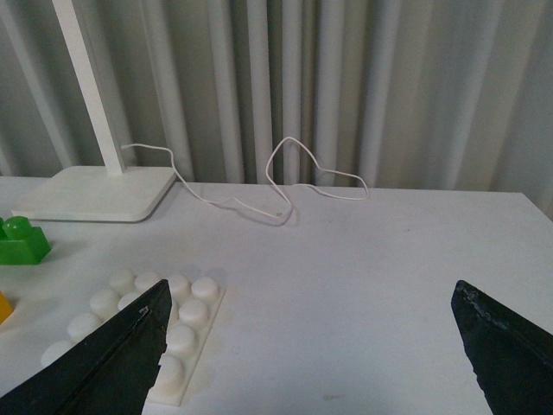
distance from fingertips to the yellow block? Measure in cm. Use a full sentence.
The yellow block sits 38.3 cm from the gripper's fingertips.

